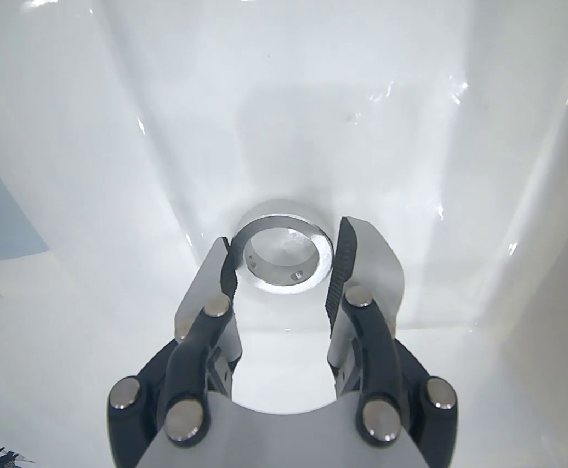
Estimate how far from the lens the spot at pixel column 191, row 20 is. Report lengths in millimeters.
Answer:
90 mm
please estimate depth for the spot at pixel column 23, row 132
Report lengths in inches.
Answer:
5 in
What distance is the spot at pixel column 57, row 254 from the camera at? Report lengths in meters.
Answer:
0.16 m
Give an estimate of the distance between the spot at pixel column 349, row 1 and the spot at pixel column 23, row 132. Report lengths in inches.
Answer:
6 in
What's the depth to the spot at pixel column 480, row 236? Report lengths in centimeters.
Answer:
13 cm
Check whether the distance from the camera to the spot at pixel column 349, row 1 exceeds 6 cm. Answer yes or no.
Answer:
Yes
